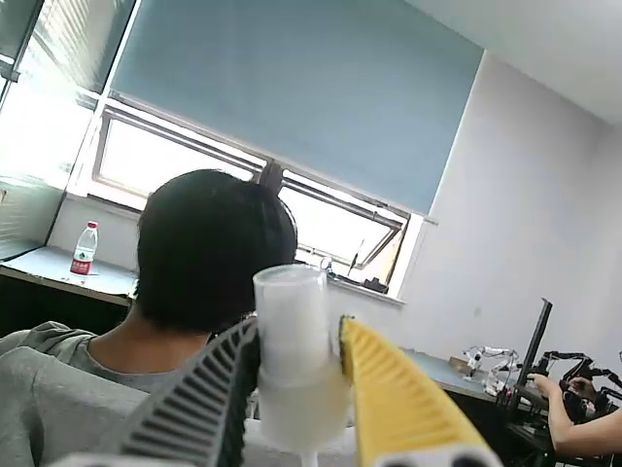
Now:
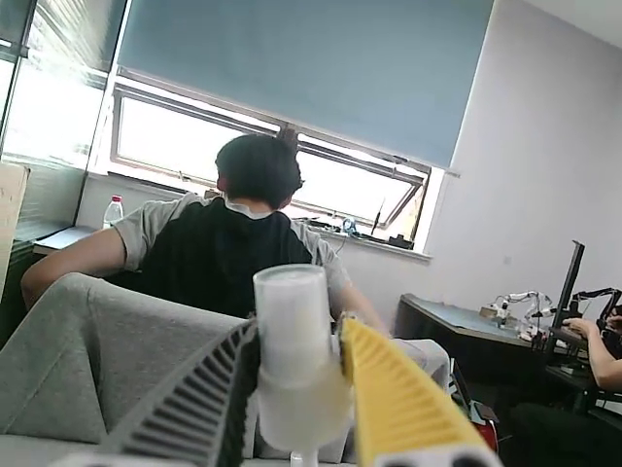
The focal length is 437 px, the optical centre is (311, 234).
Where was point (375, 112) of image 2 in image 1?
[360, 157]
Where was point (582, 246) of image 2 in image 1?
[550, 304]
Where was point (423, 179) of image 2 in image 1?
[402, 224]
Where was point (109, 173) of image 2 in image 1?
[88, 195]
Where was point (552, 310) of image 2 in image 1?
[518, 366]
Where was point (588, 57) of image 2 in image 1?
[567, 123]
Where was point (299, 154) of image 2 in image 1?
[283, 190]
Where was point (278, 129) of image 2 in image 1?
[264, 164]
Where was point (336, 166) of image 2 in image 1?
[318, 205]
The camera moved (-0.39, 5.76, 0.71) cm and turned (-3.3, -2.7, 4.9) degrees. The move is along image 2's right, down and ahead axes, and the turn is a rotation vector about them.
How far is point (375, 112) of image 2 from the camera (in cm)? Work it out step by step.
Match in image 1: (360, 157)
Lens distortion: small
With the camera's turn undone = (360, 157) rotated by (3.3, 2.7, -4.9) degrees = (374, 125)
Disparity in y = 125 − 112 = 13 px
Pixels from centre = 125 − 234 = -109 px
Depth = (focal length × move down − pixels from centre × move ahead) ÷ disparity = (437 × 5.76 − (-109) × 0.71) ÷ 13 = (2517.12 − (-77.39)) ÷ 13 = 2594.51 ÷ 13 = 199.6 cm
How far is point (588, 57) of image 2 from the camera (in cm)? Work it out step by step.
Match in image 1: (567, 123)
Lens distortion: small
With the camera's turn undone = (567, 123) rotated by (3.3, 2.7, -4.9) degrees = (588, 69)
Disparity in y = 69 − 57 = 12 px
Pixels from centre = 69 − 234 = -165 px
Depth = (focal length × move down − pixels from centre × move ahead) ÷ disparity = (437 × 5.76 − (-165) × 0.71) ÷ 12 = (2517.12 − (-117.15)) ÷ 12 = 2634.27 ÷ 12 = 219.5 cm
